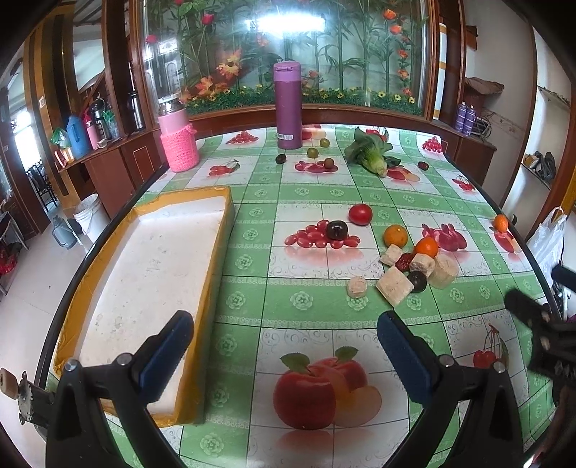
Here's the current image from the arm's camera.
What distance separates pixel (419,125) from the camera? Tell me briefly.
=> In camera coordinates, pixel (419,125) has a depth of 103.0 cm.
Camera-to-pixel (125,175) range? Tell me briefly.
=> Pixel (125,175) lies at roughly 113.6 cm from the camera.
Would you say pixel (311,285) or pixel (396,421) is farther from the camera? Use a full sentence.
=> Between pixel (311,285) and pixel (396,421), the more distant from the lens is pixel (311,285).
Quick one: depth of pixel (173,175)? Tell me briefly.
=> The depth at pixel (173,175) is 45.1 cm.
